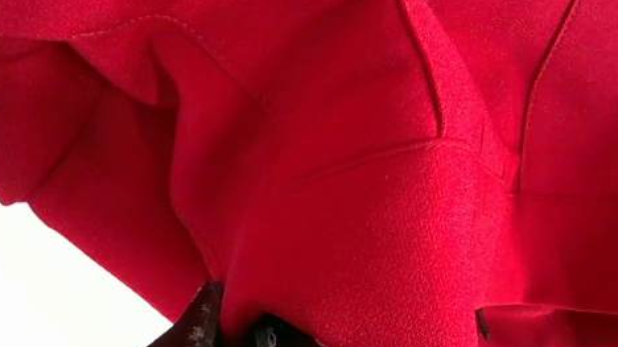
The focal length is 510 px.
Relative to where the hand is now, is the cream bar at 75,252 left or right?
Can't see any cream bar
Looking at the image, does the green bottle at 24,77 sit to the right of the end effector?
Not in the image
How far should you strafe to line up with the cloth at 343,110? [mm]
right by 26
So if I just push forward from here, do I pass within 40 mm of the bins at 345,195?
Not found
